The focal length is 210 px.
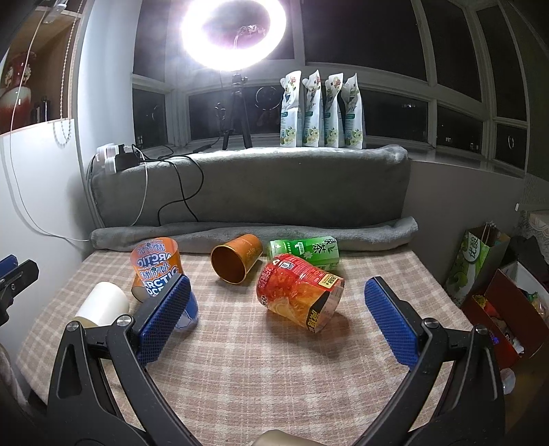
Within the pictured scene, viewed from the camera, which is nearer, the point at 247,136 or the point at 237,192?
the point at 237,192

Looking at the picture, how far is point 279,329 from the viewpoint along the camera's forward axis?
262mm

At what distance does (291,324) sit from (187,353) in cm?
15.0

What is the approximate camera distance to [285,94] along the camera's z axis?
546mm

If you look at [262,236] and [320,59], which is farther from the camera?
[320,59]

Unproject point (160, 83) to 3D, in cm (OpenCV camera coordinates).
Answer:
(-60.2, -69.9, 82.0)

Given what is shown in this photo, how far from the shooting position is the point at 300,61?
0.934m

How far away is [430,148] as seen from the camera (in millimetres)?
1074

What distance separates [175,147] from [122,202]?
2.505ft

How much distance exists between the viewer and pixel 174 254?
0.730 ft

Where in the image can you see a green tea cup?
(305, 252)

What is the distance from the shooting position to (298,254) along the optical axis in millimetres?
337

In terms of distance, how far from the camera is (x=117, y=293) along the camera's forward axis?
236 millimetres

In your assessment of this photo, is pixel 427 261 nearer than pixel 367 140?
Yes

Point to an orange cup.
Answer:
(235, 262)

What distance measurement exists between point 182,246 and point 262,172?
0.782ft

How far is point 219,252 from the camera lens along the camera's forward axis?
0.359 metres

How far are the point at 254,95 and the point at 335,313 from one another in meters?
1.151

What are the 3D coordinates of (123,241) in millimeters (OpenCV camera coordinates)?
(-391, 63, 436)
